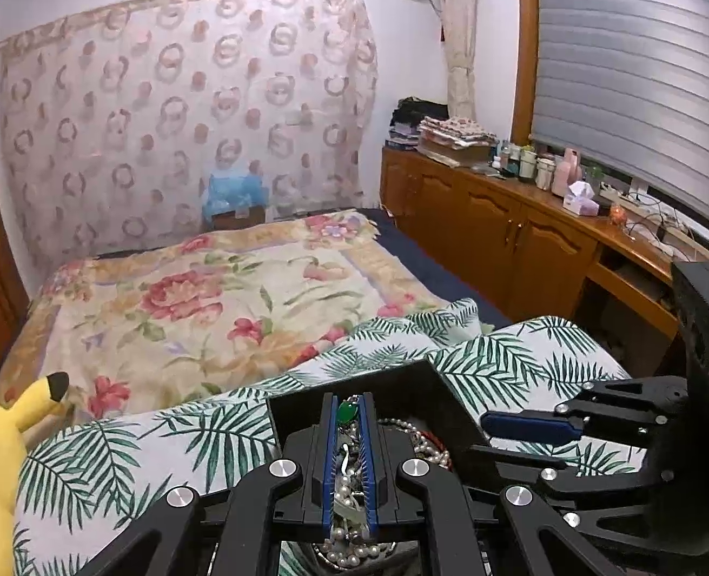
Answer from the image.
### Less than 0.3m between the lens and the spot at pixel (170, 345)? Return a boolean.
false

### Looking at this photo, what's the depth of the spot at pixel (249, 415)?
about 0.260m

